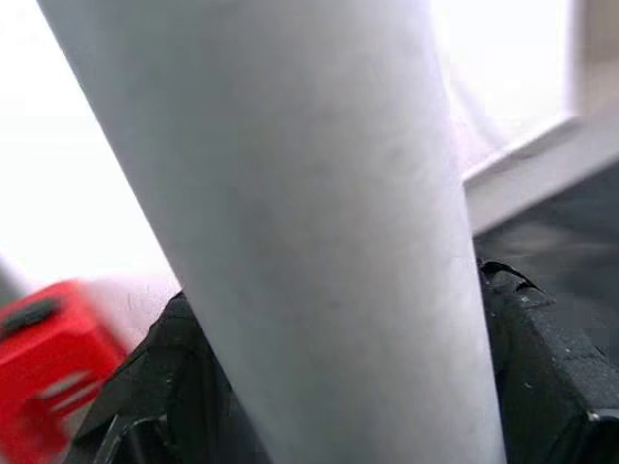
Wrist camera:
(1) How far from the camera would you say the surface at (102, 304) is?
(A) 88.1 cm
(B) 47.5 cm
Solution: A
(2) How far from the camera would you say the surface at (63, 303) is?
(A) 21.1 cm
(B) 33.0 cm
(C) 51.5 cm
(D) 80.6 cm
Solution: D
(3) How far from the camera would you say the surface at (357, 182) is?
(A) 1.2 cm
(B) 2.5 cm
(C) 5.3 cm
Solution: C
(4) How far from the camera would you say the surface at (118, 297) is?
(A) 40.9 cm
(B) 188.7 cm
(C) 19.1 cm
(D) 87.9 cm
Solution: D
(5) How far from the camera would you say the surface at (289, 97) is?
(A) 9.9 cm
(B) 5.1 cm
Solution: B
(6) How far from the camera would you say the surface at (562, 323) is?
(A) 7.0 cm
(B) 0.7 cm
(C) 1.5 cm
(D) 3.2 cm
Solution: A
